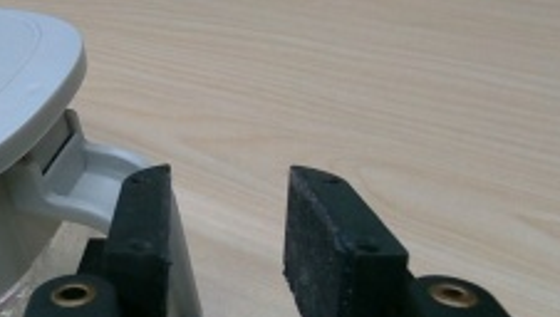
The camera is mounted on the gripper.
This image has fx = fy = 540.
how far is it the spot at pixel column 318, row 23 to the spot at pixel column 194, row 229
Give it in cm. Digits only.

20.0

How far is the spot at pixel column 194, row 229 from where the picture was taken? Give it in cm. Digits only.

23.4

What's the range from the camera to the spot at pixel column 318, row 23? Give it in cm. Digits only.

37.9

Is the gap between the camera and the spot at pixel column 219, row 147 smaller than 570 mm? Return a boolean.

True

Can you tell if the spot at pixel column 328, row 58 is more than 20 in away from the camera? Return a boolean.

False

